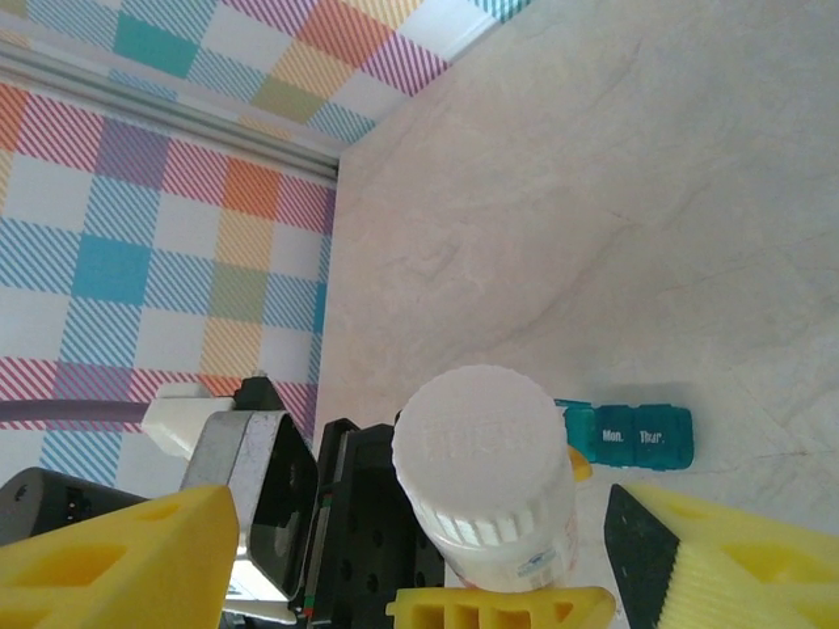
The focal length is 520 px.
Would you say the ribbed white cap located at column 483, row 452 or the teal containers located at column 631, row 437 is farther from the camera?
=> the teal containers
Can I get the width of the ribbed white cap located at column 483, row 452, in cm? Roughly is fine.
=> about 4 centimeters
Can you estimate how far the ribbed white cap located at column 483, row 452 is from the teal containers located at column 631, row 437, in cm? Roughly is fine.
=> about 25 centimeters
